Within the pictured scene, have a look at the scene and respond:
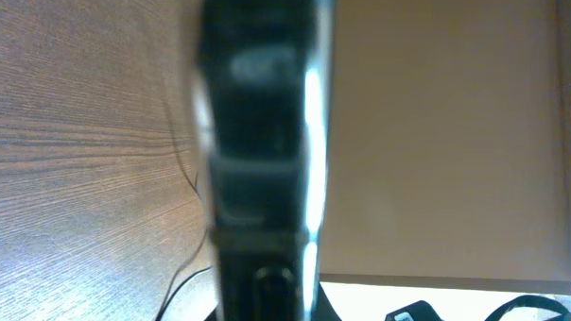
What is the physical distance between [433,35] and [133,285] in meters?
0.875

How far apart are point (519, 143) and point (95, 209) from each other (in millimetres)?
958

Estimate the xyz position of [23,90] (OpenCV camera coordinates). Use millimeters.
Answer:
(-183, -49, 210)

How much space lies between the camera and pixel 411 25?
0.817m

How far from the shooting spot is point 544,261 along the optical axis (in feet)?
2.716

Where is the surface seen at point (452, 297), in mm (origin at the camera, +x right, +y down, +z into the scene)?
(481, 397, 883)

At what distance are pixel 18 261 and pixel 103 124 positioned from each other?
0.429ft

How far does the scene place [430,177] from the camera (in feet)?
2.752

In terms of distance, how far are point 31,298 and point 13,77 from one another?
15.1 cm

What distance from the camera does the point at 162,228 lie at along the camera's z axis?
0.362m

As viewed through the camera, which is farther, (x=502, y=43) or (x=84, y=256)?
(x=502, y=43)

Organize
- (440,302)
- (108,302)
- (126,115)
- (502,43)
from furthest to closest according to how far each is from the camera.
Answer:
(440,302) → (502,43) → (126,115) → (108,302)

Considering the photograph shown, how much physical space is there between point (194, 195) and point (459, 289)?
2.614 ft

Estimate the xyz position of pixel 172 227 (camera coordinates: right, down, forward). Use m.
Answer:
(-0.142, 0.083, 0.383)

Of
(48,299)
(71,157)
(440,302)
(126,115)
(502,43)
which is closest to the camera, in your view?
(48,299)

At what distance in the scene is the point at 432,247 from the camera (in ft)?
2.809

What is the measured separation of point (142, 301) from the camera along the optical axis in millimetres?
317

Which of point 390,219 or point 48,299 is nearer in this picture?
point 48,299

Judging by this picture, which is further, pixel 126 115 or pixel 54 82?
pixel 126 115

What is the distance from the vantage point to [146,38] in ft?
1.171

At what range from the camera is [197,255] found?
442 mm

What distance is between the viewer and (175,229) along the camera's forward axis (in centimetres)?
39.0

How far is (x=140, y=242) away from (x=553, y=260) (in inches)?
40.32
